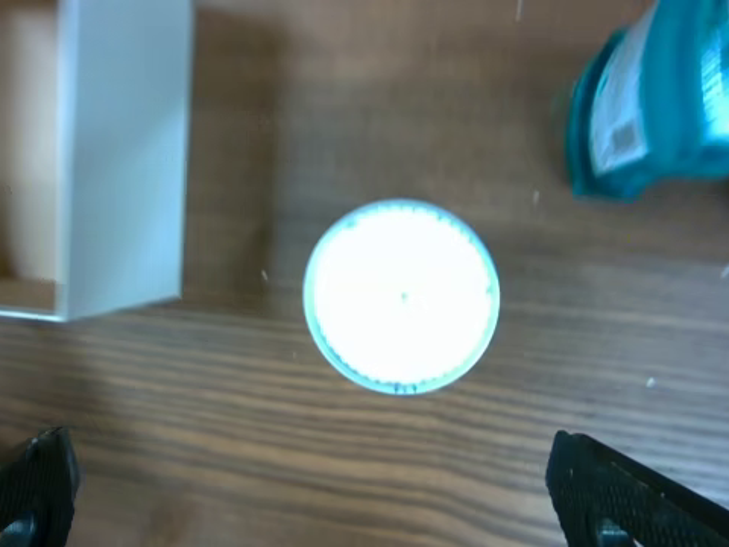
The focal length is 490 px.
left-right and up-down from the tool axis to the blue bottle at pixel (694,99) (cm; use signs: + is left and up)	[-10, 6]
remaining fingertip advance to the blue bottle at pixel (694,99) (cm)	8
